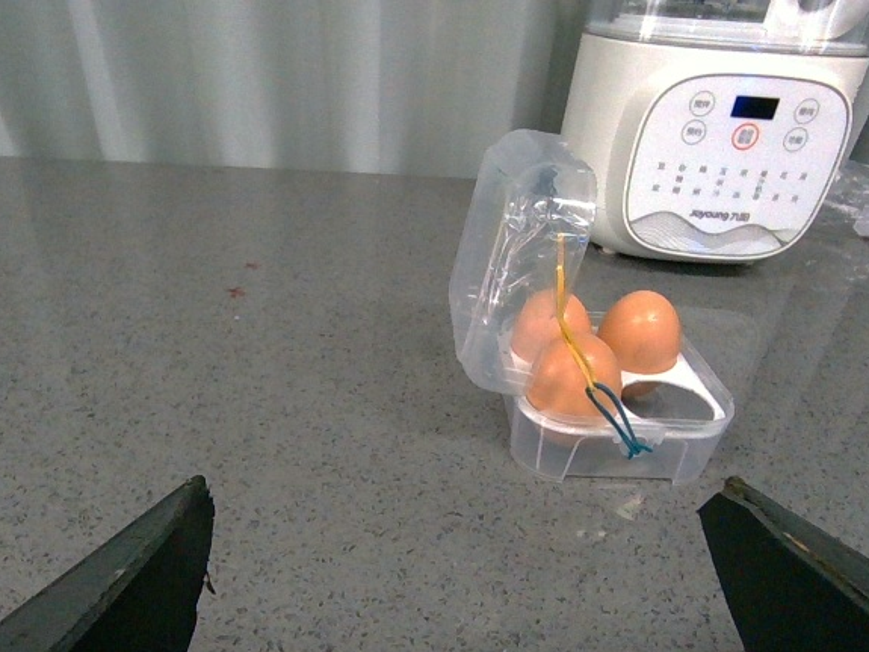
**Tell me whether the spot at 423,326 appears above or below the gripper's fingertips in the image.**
The spot at 423,326 appears above the gripper's fingertips in the image.

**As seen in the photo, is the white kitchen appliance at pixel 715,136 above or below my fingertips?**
In the photo, the white kitchen appliance at pixel 715,136 is above the fingertips.

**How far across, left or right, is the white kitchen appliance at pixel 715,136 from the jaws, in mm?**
215 mm right.

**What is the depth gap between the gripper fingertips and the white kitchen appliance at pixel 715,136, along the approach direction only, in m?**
Looks like 0.378 m.

